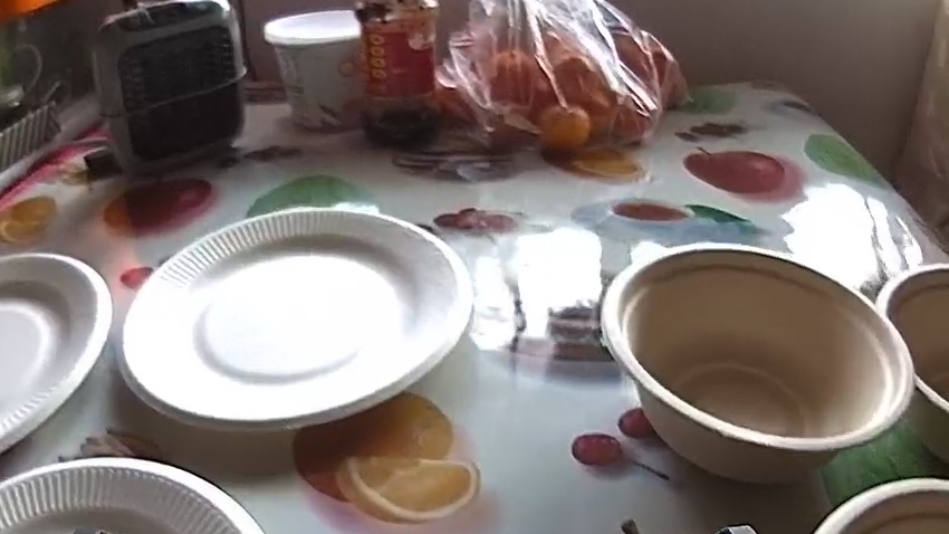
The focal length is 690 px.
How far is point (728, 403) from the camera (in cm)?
27.8
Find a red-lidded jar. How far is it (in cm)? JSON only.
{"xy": [395, 6], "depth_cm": 46.3}
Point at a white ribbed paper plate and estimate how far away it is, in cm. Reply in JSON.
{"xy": [289, 318], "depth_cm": 34.0}
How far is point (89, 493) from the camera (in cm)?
24.9
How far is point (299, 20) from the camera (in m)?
0.567
